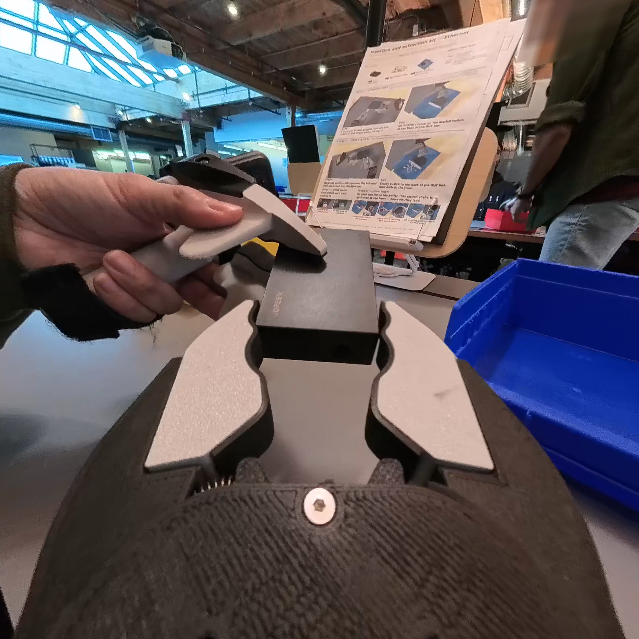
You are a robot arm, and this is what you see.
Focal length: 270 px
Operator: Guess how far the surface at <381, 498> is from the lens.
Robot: About 5.1 cm from the camera.
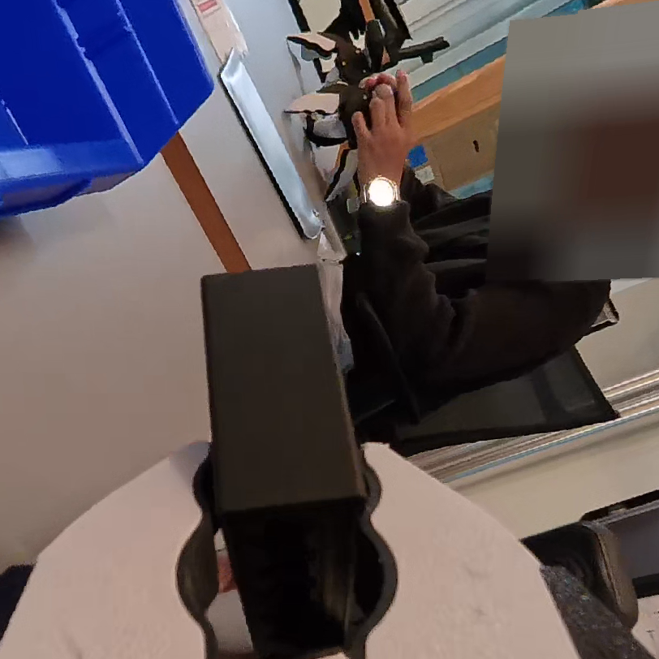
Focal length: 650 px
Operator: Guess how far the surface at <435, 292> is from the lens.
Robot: About 104.5 cm from the camera.
